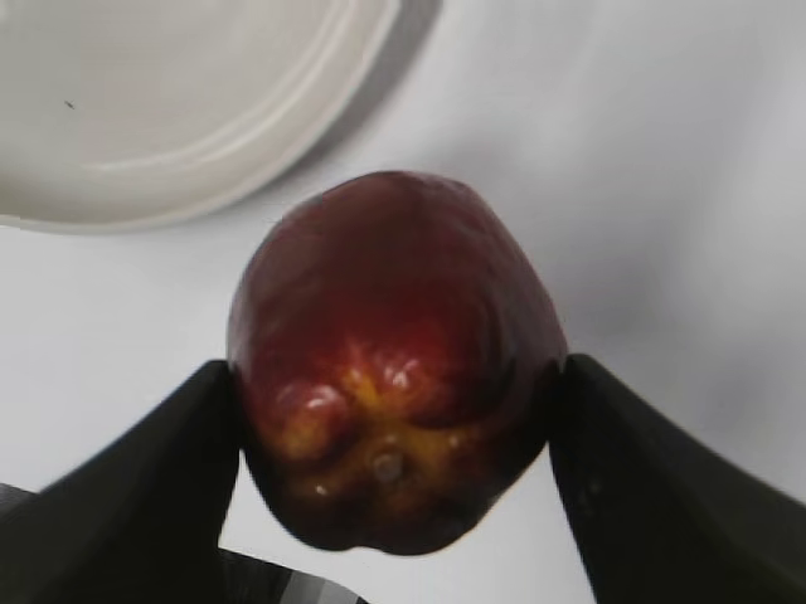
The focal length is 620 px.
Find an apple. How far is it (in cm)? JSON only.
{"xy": [397, 329], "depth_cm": 8.9}
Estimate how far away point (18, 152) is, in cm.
19.2
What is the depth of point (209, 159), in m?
0.182
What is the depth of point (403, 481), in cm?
9.3
